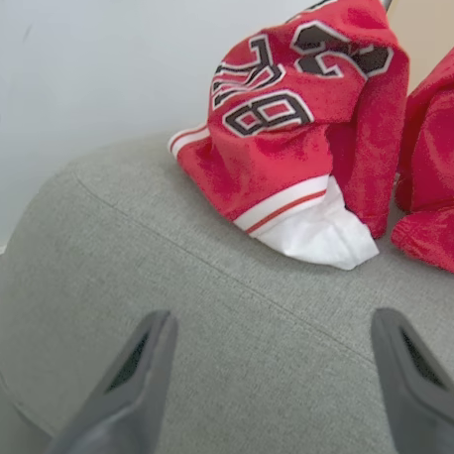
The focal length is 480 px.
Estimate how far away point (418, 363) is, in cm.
9.0
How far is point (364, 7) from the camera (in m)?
0.32
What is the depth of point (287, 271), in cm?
32.5
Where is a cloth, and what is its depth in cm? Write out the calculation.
Location: (288, 157)
Endpoints: (224, 58), (396, 168)
Apparent size = √((396 - 224)² + (168 - 58)²) = 204 px
True size ≈ 14.9 cm
Depth = focal length × true size / apparent size = 480 × 14.9 / 204 = 35.1 cm
